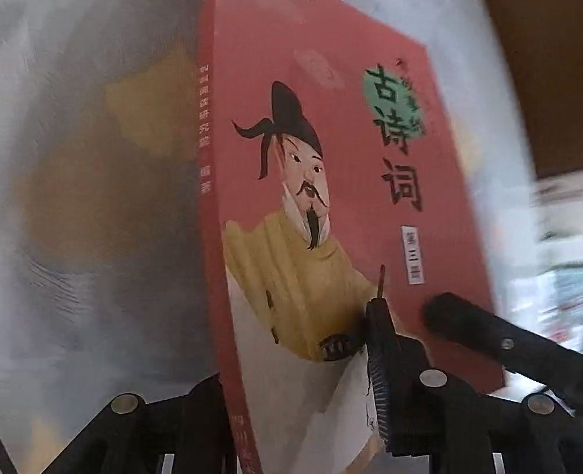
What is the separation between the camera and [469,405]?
6.7 cm

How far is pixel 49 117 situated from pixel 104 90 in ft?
0.068

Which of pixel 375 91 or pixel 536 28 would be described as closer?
pixel 375 91

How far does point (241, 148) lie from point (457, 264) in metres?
0.133

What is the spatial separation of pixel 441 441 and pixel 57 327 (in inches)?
4.09

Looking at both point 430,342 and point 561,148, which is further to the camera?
point 561,148

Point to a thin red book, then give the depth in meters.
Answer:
(335, 133), 0.138 meters

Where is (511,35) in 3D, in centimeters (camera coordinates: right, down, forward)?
(31.4, -29.3, 38.5)

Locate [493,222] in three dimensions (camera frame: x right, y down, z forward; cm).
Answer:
(14.7, -0.9, 23.2)

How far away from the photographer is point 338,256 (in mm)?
123

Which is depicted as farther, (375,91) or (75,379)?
(375,91)

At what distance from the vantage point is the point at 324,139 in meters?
0.133

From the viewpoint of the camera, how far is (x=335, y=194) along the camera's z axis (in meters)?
0.129

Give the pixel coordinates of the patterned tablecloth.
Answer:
(17, 156)

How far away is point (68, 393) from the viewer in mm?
85

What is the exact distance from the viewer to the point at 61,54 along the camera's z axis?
3.47 inches

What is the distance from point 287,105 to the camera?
0.395 feet

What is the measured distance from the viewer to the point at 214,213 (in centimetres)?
8.5

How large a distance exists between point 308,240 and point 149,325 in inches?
2.25
